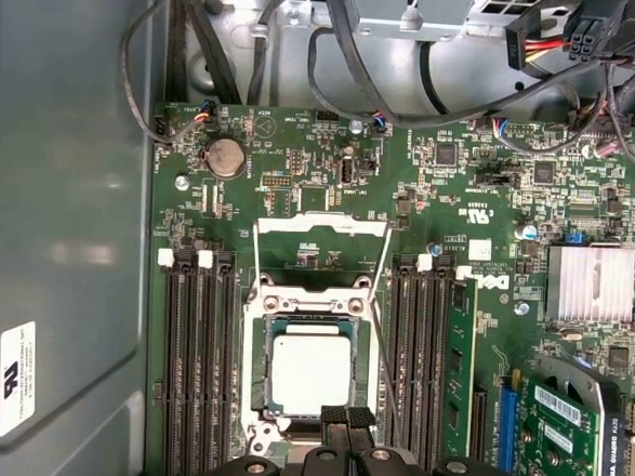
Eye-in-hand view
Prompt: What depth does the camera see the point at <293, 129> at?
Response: approximately 23.8 cm

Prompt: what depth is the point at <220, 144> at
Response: approximately 23.0 cm

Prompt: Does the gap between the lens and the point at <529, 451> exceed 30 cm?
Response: no

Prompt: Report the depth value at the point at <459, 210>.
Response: approximately 24.4 cm

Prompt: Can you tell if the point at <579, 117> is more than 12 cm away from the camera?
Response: yes

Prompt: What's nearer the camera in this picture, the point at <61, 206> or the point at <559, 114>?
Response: the point at <61, 206>

